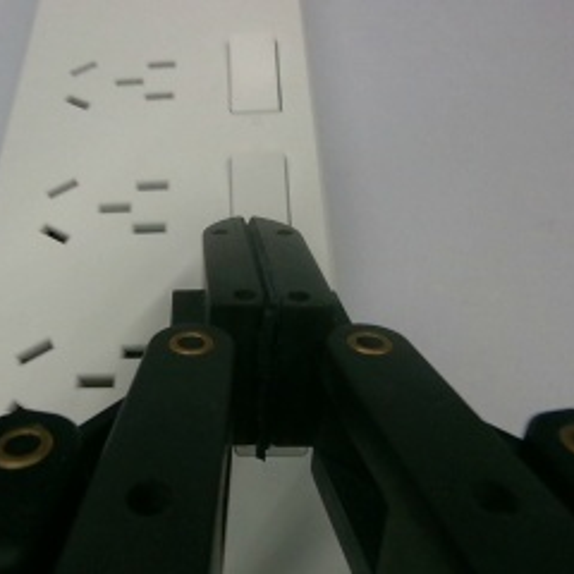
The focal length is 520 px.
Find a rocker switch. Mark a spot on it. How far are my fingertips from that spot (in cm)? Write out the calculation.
Where the fingertips would meet: pixel (256, 296), depth: about 11.2 cm
Rocker switch: pixel (259, 187), depth: about 12.9 cm
Forward = object depth - fingertip depth = 12.9 - 11.2 = 1.7 cm
Right of the fingertips: about 0.2 cm
Down from the fingertips: about -2.7 cm
Total distance = sqrt(forward^2 + right^2 + down^2) = sqrt(1.7^2 + 0.2^2 + (-2.7)^2) = 3.2 cm
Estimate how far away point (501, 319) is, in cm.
13.3
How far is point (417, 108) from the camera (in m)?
0.169
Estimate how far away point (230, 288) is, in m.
0.087
